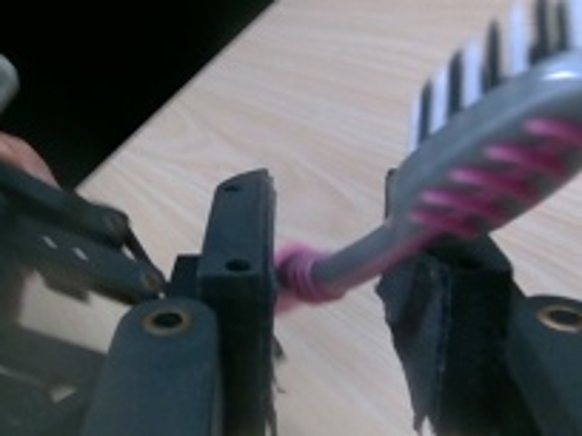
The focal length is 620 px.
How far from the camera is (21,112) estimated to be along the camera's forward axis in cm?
113.6

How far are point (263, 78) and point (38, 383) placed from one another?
0.352m

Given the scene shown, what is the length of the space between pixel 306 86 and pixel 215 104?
101 millimetres

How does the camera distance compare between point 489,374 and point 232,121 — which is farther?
point 232,121

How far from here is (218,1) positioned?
1.275 metres

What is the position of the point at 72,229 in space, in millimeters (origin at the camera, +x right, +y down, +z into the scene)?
(-70, 3, 196)

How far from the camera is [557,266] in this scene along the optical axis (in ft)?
0.768

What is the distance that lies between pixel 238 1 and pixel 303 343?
115.6 centimetres

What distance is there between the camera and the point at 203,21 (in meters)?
1.274

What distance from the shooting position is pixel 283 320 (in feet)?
0.961

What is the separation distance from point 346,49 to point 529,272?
25.2 centimetres

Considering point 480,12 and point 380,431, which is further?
point 480,12

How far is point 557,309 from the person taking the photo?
7.4 centimetres

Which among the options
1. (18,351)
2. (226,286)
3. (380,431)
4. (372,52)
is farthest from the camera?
(372,52)

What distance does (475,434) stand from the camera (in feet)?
0.272

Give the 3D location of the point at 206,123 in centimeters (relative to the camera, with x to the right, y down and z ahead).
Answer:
(-6.7, -7.5, 48.7)

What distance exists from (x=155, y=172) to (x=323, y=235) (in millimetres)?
207

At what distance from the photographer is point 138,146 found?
532 millimetres

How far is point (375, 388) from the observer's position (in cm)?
24.1

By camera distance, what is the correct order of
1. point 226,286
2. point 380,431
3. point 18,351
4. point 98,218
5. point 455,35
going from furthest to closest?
point 455,35, point 380,431, point 98,218, point 18,351, point 226,286

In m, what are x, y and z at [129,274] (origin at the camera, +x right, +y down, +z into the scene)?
(-0.051, 0.018, 0.196)

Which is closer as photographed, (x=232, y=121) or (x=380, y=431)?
(x=380, y=431)

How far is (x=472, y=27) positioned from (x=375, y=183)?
127 mm
